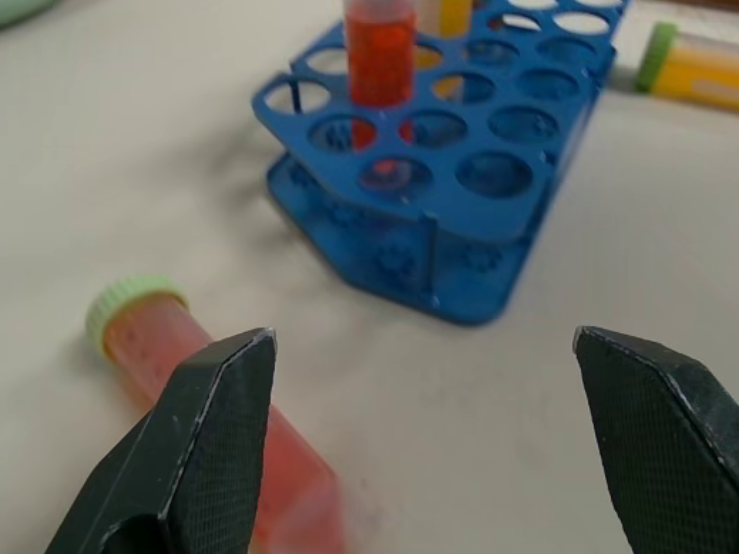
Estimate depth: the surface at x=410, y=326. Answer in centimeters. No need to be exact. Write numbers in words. Twenty-one centimetres
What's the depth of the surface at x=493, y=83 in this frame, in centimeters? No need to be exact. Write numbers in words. Twenty-five centimetres
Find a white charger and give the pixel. Not found
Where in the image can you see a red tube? x=298, y=489
